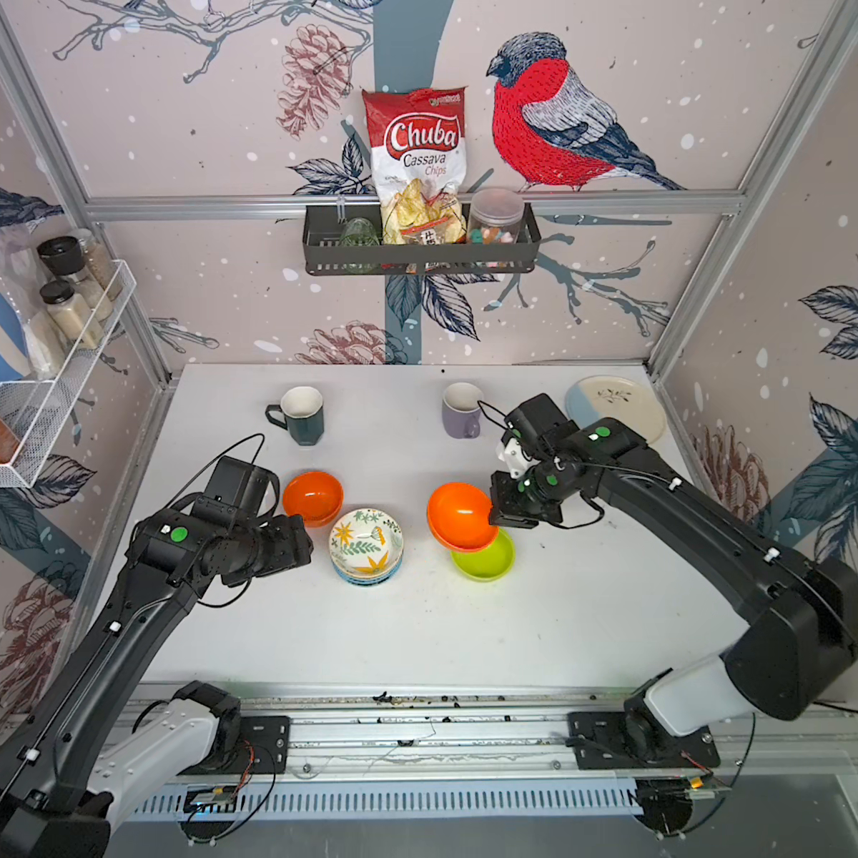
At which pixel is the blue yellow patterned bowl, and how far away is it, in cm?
(382, 579), 84.3 cm
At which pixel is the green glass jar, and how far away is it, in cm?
(357, 233), 94.6 cm
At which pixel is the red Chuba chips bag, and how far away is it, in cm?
(417, 136), 80.4 cm
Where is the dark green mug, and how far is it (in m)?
(301, 409), 1.067 m
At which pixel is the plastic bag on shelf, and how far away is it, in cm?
(18, 247), 72.3 cm
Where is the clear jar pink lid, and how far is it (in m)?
(497, 214), 0.829 m
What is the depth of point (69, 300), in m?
0.769
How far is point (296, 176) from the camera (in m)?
0.938
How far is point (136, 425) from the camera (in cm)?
118.5
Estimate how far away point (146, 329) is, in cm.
117.6
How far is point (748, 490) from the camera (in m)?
0.980
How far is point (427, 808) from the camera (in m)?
0.705
